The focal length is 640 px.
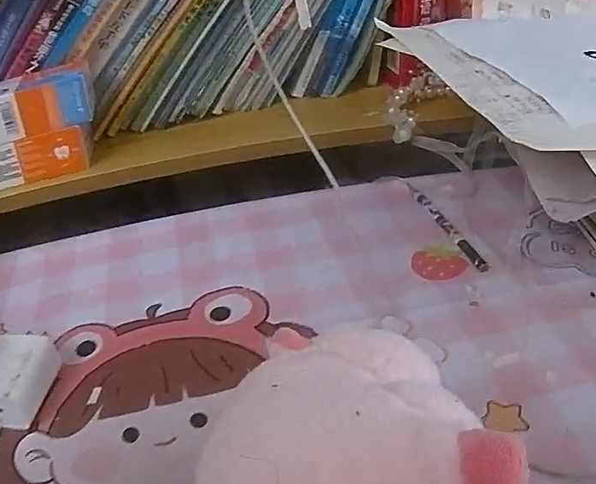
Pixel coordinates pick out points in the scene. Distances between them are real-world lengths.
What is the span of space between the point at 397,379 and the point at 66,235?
1.465ft

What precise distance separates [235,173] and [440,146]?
178mm

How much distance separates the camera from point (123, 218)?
0.531 m

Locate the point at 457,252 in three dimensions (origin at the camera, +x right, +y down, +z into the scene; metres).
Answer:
(0.108, 0.005, 0.428)

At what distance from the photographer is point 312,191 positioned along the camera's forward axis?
1.693ft

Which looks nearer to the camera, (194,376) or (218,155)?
(194,376)

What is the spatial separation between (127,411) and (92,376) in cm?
4.2

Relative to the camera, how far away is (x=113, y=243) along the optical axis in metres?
0.478

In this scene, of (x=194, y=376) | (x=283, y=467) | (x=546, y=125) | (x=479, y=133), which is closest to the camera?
(x=283, y=467)

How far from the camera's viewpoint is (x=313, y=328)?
0.373 meters

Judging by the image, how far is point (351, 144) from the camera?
1.720 ft

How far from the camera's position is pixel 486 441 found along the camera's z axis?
103 millimetres

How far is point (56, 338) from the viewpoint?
38.8 centimetres

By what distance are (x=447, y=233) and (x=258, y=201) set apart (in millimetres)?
159

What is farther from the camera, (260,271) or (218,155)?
(218,155)

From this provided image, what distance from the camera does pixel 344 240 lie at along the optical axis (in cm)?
45.0

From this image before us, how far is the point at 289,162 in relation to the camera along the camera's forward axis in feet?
1.836

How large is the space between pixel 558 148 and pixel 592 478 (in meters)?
0.159

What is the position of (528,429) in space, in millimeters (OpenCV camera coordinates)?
(116, 91, 294)

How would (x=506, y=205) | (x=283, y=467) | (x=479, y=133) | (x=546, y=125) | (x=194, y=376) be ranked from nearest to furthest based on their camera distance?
(x=283, y=467) → (x=546, y=125) → (x=194, y=376) → (x=506, y=205) → (x=479, y=133)

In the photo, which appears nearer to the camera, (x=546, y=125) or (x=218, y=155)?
(x=546, y=125)

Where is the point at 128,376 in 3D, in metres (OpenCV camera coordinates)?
(-0.098, 0.075, 0.353)

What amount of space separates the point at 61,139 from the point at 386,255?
273 mm
